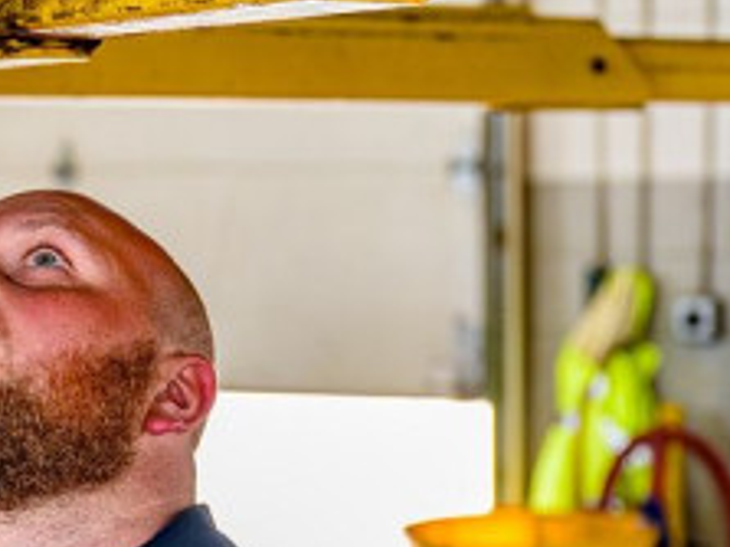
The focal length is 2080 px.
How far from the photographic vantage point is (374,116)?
666cm

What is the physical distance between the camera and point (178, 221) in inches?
270

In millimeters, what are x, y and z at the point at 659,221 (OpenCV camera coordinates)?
(907, -163, 6593)

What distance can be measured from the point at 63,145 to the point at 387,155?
109cm

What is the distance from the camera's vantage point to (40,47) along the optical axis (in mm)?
2336

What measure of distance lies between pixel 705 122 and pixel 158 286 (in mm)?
4404

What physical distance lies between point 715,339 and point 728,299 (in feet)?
0.42

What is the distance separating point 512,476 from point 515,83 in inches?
139

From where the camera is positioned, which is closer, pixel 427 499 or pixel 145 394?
pixel 145 394

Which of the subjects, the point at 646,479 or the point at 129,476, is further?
the point at 646,479

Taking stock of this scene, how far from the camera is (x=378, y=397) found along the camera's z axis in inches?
250

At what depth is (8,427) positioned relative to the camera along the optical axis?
6.96ft

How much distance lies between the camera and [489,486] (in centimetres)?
615

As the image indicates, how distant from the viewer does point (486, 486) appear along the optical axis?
613cm

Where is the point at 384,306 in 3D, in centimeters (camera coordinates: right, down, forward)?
(6, 10, 670)

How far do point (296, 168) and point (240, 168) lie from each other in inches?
7.2

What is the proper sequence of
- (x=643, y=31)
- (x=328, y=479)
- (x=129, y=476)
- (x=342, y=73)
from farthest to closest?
1. (x=643, y=31)
2. (x=328, y=479)
3. (x=342, y=73)
4. (x=129, y=476)

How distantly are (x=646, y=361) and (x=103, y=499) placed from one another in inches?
178

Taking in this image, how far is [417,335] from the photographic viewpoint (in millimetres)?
6677

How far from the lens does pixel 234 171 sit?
6769mm

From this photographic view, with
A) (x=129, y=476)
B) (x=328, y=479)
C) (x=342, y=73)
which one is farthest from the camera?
(x=328, y=479)

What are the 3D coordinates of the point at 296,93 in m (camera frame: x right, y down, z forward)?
(-0.10, -0.26, 3.02)

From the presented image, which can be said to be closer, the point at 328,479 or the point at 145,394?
the point at 145,394
